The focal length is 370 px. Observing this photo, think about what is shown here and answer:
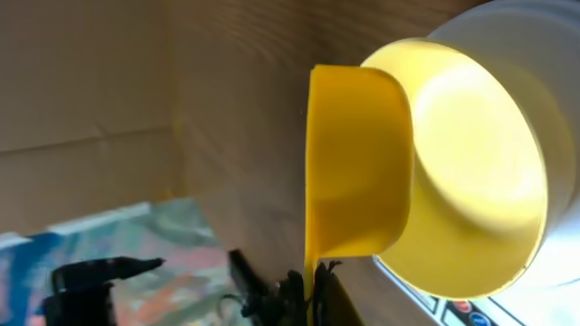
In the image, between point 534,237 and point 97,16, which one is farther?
point 97,16

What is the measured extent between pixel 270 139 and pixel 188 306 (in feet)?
3.041

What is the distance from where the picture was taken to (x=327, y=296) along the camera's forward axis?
7.5 centimetres

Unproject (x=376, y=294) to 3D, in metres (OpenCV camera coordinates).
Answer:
(0.083, 0.127, 0.350)

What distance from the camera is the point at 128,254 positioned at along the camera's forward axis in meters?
1.020

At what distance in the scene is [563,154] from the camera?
0.445 ft

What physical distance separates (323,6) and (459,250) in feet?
0.801

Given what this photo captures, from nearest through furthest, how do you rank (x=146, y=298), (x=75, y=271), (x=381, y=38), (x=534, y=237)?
(x=534, y=237)
(x=381, y=38)
(x=75, y=271)
(x=146, y=298)

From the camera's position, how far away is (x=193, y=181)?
0.917m

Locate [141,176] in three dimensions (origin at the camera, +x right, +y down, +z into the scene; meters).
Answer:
(-0.374, 0.034, 0.942)

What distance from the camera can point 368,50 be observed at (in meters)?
0.294

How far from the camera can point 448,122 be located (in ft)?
0.598

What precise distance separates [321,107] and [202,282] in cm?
119.2

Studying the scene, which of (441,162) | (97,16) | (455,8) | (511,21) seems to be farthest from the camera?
(97,16)

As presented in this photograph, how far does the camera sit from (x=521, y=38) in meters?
0.155

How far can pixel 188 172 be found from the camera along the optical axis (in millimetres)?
950

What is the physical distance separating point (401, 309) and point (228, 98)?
402 mm

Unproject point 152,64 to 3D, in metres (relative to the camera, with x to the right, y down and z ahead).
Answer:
(-0.306, -0.219, 0.832)

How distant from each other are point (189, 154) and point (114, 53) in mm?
269

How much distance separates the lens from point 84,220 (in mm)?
922

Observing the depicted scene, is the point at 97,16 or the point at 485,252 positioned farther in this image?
the point at 97,16

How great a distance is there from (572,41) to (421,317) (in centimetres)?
23.8

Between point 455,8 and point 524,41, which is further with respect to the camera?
point 455,8
